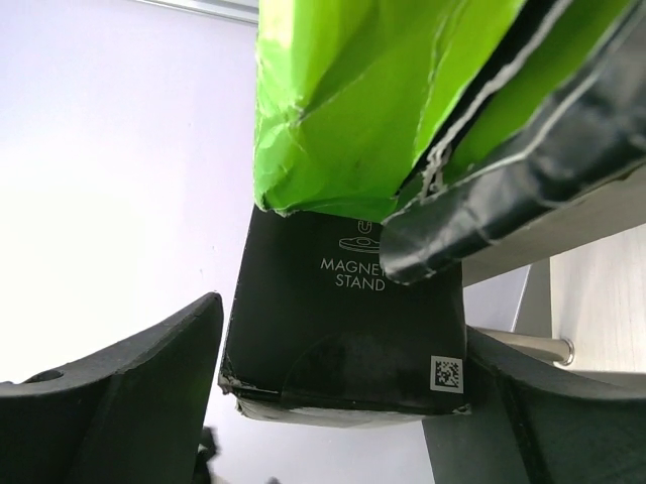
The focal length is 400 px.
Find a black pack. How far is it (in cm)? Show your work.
Pixel: (343, 303)
Edge pixels: (231, 311), (465, 333)
Size in the image = √((465 - 231)² + (333 - 311)²) = 235 px
Actual size ≈ 5.7 cm
Depth = focal length × actual size / size in the image = 400 × 5.7 / 235 = 9.7 cm
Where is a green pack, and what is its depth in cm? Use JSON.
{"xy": [363, 101], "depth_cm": 4.8}
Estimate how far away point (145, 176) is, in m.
0.652
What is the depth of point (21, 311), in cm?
66.9
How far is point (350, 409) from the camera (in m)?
0.089
